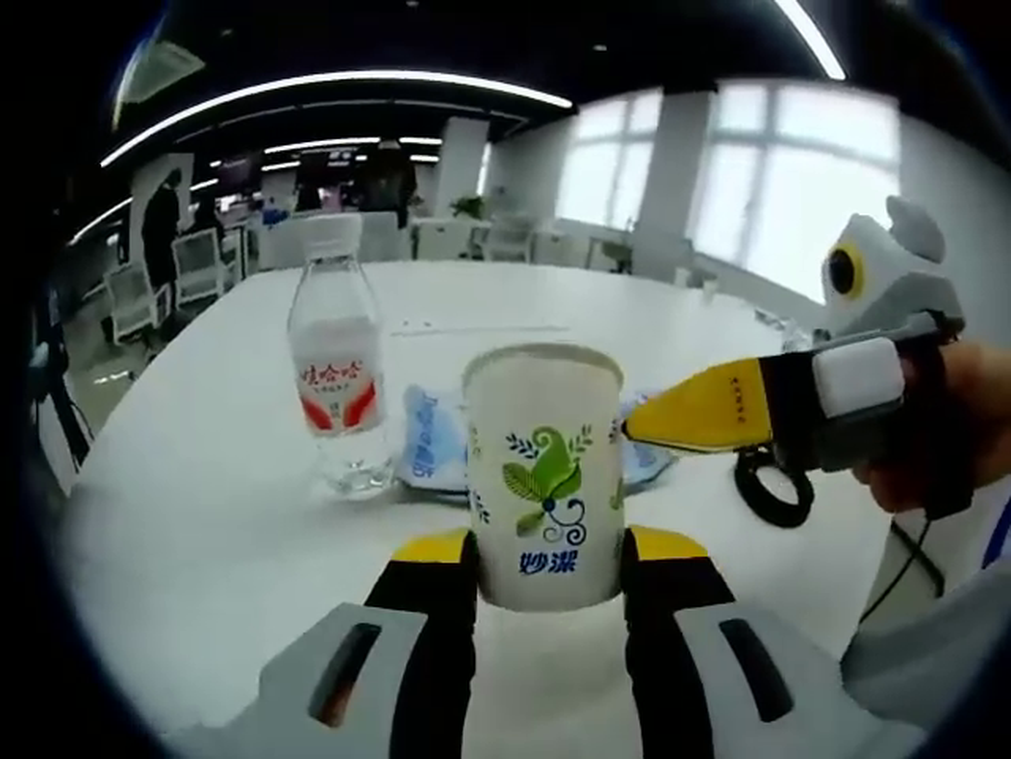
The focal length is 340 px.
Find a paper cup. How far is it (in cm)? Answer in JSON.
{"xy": [542, 399], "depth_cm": 9.4}
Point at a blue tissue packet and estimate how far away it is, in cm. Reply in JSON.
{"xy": [433, 459], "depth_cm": 23.8}
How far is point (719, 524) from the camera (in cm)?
22.9
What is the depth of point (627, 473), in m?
0.259
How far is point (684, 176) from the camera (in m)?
2.337
